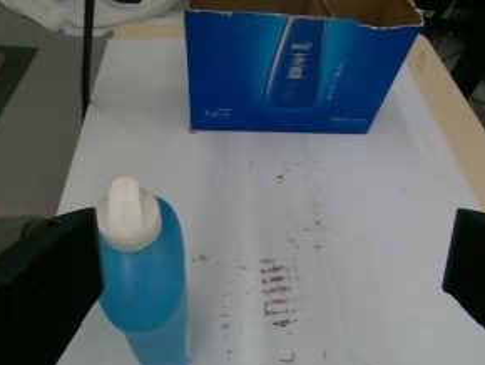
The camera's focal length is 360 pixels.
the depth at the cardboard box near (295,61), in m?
0.406 m
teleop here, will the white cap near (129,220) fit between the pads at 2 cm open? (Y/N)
N
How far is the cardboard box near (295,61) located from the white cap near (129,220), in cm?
30.3 cm
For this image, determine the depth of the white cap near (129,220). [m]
0.181 m
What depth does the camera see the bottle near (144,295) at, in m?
0.194 m
